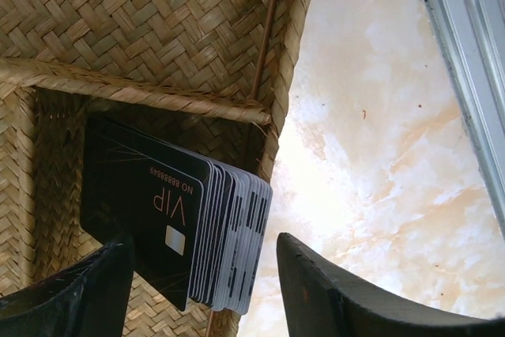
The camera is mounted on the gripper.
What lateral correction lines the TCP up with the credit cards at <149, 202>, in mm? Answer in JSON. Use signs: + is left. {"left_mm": 20}
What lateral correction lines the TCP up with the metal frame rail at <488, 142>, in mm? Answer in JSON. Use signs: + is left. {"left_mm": -167}
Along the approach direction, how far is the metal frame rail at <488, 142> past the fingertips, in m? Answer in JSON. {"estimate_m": 0.071}
